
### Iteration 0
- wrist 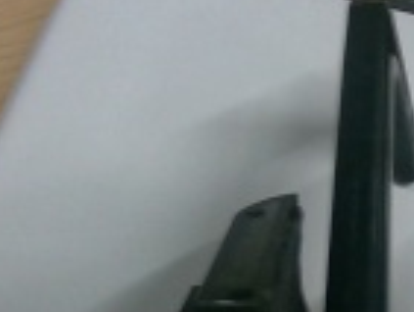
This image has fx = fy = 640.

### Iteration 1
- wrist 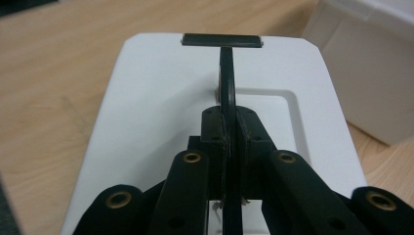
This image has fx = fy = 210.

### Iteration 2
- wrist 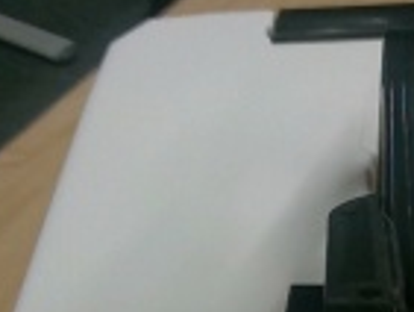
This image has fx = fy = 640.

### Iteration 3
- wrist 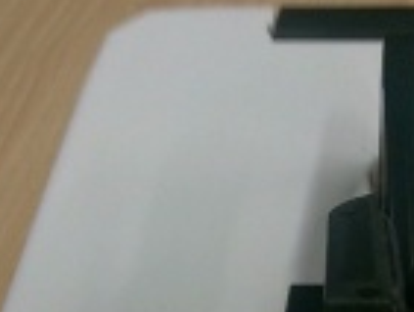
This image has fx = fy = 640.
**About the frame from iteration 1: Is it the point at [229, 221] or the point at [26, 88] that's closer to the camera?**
The point at [229, 221]

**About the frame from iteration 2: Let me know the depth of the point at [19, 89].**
66.1 inches

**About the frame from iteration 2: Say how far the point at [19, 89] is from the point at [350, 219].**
65.2 inches

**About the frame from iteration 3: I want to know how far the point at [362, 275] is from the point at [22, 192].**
13.1 inches

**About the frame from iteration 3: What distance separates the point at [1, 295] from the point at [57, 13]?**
8.7 inches

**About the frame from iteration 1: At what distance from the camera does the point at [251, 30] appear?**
13.5 inches

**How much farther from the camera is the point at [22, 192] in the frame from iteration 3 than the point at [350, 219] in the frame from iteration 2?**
11.5 inches

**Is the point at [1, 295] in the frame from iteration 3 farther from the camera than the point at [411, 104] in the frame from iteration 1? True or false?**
True

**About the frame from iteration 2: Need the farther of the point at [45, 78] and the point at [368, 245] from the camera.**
The point at [45, 78]

